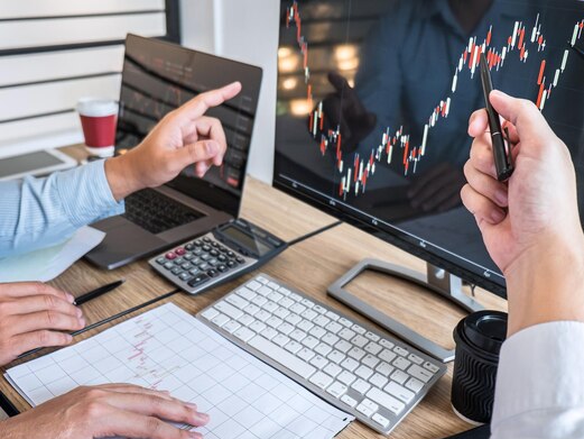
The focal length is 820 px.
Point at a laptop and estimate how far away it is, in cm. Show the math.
Position in the image: (187, 192)
Edges: (154, 253), (196, 53)
Apparent size = sqrt((196 - 154)^2 + (253 - 53)^2) = 204 px
True size: about 28.2 cm
Distance = focal length * true size / apparent size = 820 * 28.2 / 204 = 113.4 cm
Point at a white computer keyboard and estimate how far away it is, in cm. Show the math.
Position in the image: (325, 351)
Edges: (220, 300), (422, 396)
Apparent size = sqrt((422 - 220)^2 + (396 - 300)^2) = 224 px
True size: about 23.4 cm
Distance = focal length * true size / apparent size = 820 * 23.4 / 224 = 85.7 cm
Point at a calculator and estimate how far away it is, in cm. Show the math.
Position in the image: (218, 256)
Edges: (159, 273), (283, 240)
Apparent size = sqrt((283 - 159)^2 + (273 - 240)^2) = 128 px
True size: about 15.6 cm
Distance = focal length * true size / apparent size = 820 * 15.6 / 128 = 99.9 cm
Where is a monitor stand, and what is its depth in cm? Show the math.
Position in the image: (417, 277)
Edges: (335, 282), (482, 309)
Apparent size = sqrt((482 - 335)^2 + (309 - 282)^2) = 149 px
True size: about 17.6 cm
Distance = focal length * true size / apparent size = 820 * 17.6 / 149 = 96.9 cm
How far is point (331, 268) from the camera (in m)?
1.033
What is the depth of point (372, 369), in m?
0.837
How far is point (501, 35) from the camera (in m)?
0.801
